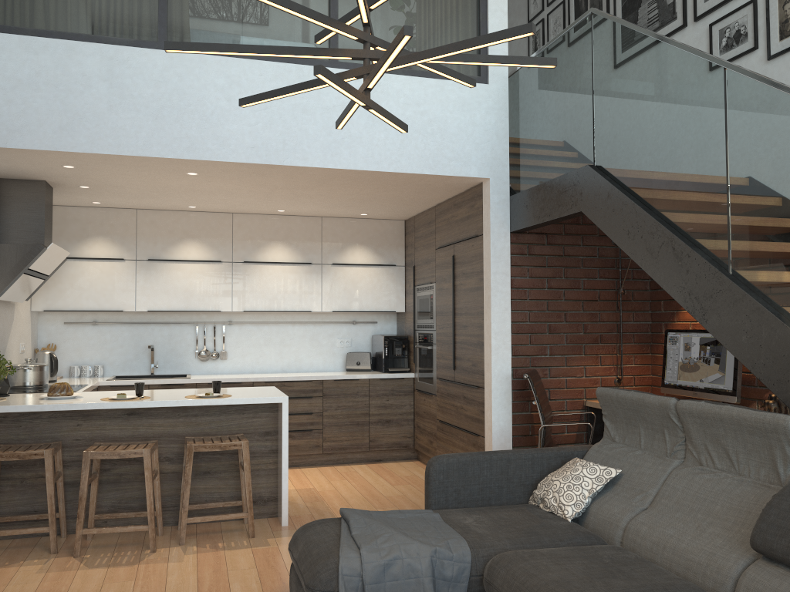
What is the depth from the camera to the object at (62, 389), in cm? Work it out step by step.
Edge pixels: (47, 391), (74, 391)
Physical span across the view: about 17.5 cm
Span in pixels = 74 - 47 = 27 px
Focal length: about 680 px
Depth = focal length * physical span / span in pixels = 680 * 17.5 / 27 = 440.7 cm
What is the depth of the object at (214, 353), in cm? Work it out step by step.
Edge pixels: (214, 323), (214, 360)
Physical span across the view: about 35.6 cm
Span in pixels = 360 - 323 = 37 px
Depth = focal length * physical span / span in pixels = 680 * 35.6 / 37 = 654.3 cm
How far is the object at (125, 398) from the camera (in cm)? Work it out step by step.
Edge pixels: (107, 399), (137, 397)
Physical span across the view: about 19.4 cm
Span in pixels = sqrt((137 - 107)^2 + (399 - 397)^2) = 30 px
Depth = focal length * physical span / span in pixels = 680 * 19.4 / 30 = 439.7 cm
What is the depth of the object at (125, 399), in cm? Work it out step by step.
Edge pixels: (100, 400), (150, 398)
Physical span across the view: about 32.4 cm
Span in pixels = sqrt((150 - 100)^2 + (400 - 398)^2) = 50 px
Depth = focal length * physical span / span in pixels = 680 * 32.4 / 50 = 440.6 cm
